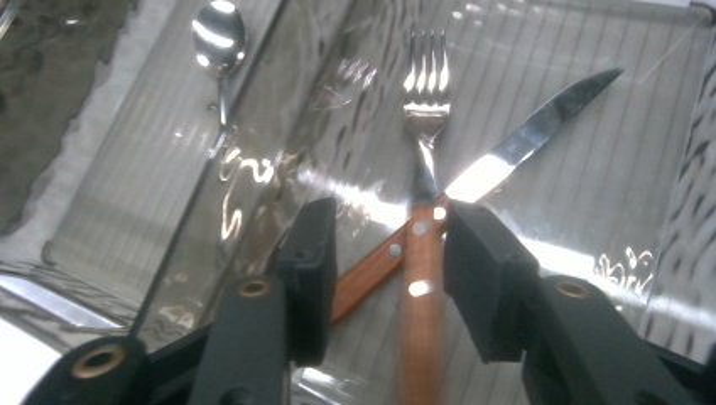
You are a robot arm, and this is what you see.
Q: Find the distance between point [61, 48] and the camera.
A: 22 centimeters.
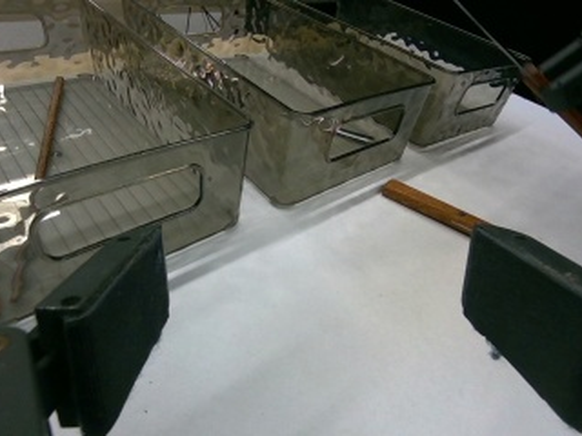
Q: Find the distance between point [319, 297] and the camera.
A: 23 centimeters.
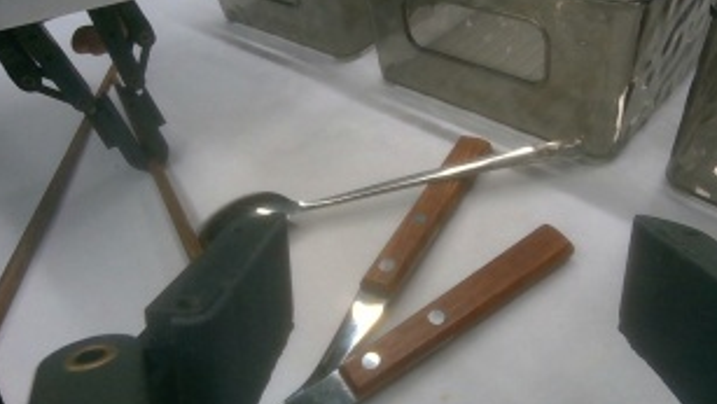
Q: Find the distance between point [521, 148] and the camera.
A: 23 centimeters.
